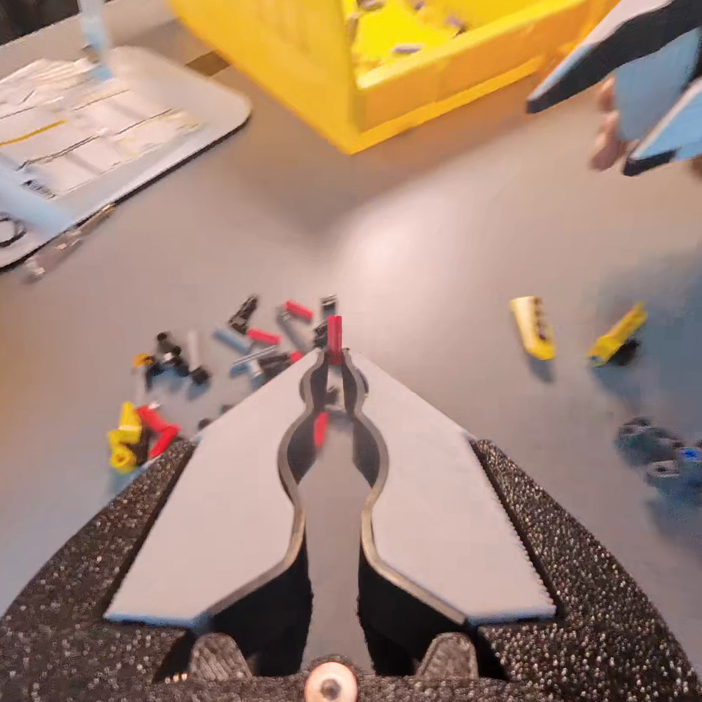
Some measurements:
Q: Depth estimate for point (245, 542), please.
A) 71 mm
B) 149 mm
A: A) 71 mm
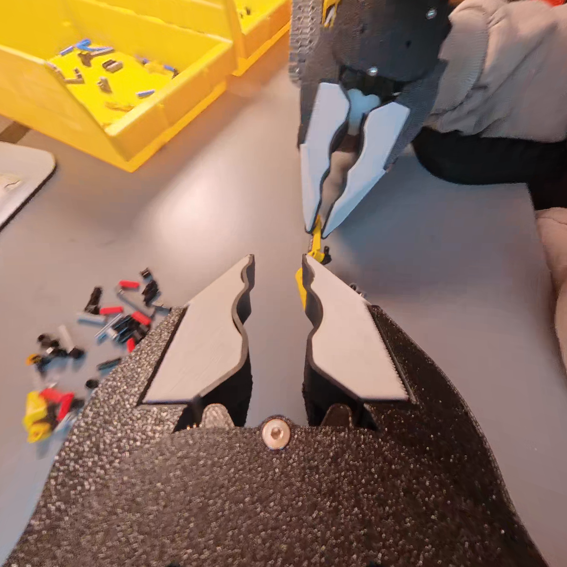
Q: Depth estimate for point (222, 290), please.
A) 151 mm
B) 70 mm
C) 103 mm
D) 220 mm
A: C) 103 mm
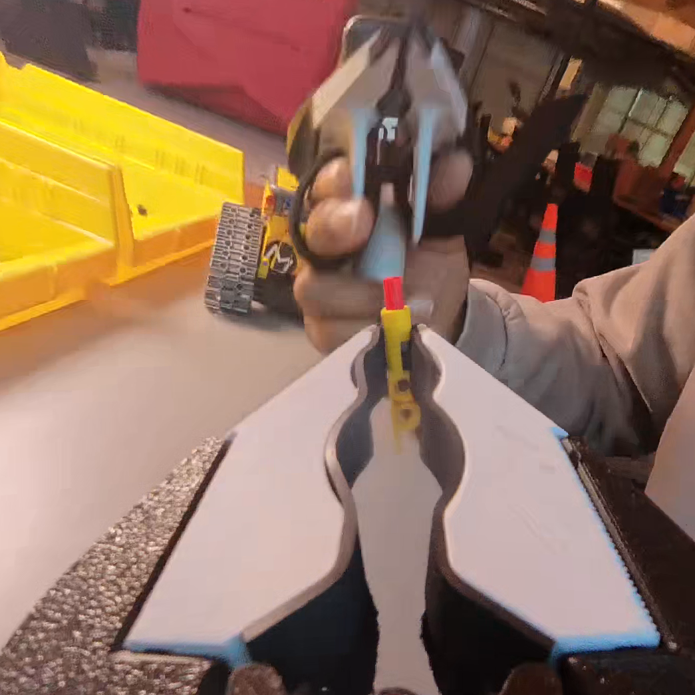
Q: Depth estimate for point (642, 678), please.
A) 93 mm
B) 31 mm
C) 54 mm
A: C) 54 mm
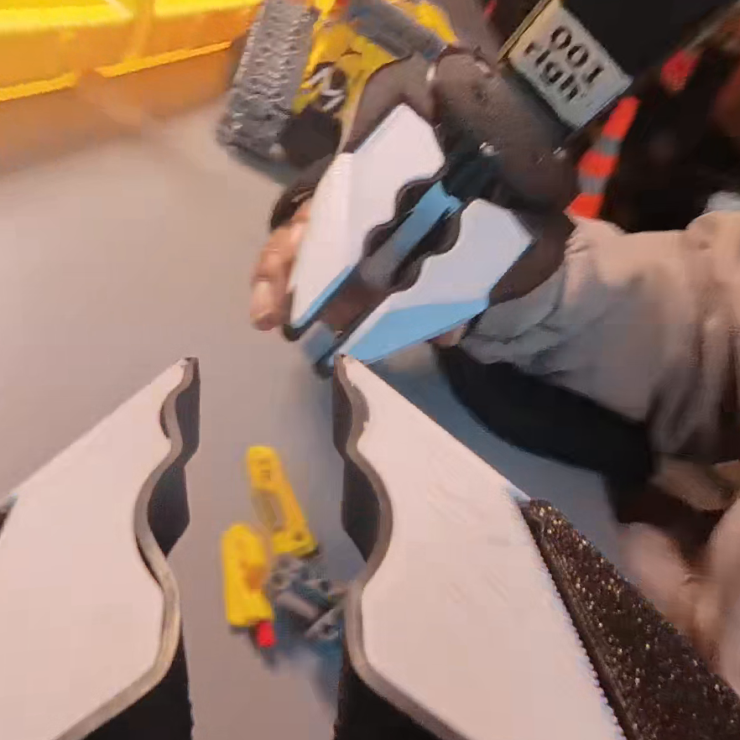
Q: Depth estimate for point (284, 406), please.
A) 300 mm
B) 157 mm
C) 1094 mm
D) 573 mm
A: A) 300 mm
